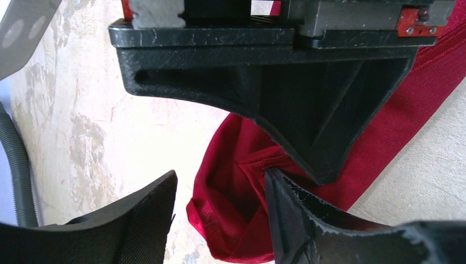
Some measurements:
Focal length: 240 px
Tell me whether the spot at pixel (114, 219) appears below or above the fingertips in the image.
below

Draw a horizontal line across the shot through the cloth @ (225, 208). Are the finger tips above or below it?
above

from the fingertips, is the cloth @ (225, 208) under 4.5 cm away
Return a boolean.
true

